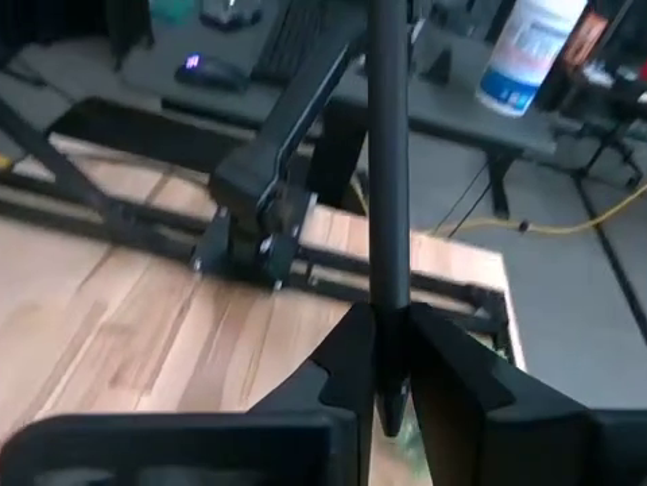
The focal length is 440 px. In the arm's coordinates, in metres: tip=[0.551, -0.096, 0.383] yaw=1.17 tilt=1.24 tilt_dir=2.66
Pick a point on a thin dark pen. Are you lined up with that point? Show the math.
Thin dark pen: at (387, 324)
Spot straight below the gripper: (396, 318)
Gap right in the image ~ -0.004 m
Gap up in the image ~ -0.006 m
Image right, in the arm's axes = (cos(yaw), sin(yaw)) = (cos(1.17), sin(1.17)) = (0.390, 0.921)
Image up, in the arm's axes = (-sin(yaw), cos(yaw)) = (-0.921, 0.390)
Move = gap right * image right + gap up * image up = -0.004 * (0.390, 0.921) + (-0.006) * (-0.921, 0.390) = (0.004, -0.006) m
Target = tip + move = (0.551, -0.096) + (0.004, -0.006) = (0.555, -0.102) m
Distance to move = sqrt(0.004**2 + (-0.006)**2) = 0.007 m
Lined up (within 0.02 m)? 0.007 < 0.02, so yes
